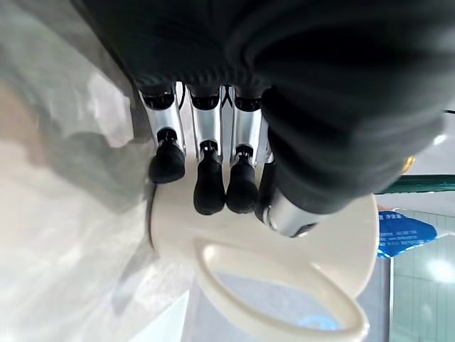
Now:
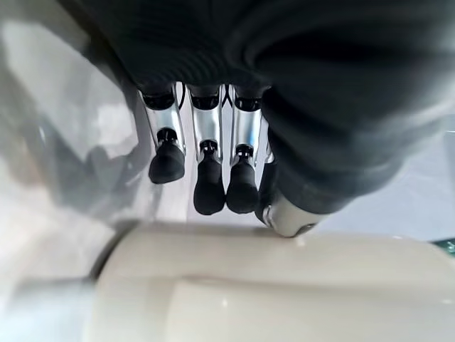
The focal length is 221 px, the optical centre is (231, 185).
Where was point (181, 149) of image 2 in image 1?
on the gripper
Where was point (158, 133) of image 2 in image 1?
on the gripper
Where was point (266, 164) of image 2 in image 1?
on the gripper
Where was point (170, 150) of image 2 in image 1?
on the gripper
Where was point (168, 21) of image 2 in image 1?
on the gripper
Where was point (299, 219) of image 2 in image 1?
on the gripper
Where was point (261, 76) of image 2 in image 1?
on the gripper
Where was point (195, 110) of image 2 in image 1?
on the gripper
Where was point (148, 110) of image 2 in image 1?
on the gripper
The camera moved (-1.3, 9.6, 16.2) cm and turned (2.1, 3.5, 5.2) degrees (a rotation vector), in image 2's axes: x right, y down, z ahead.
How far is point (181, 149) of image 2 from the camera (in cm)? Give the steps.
Match in image 1: it moves with the camera, so can't triangulate
Estimated depth ≈ 13.5 cm
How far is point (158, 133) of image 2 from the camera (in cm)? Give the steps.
Match in image 1: it moves with the camera, so can't triangulate
Estimated depth ≈ 12.8 cm
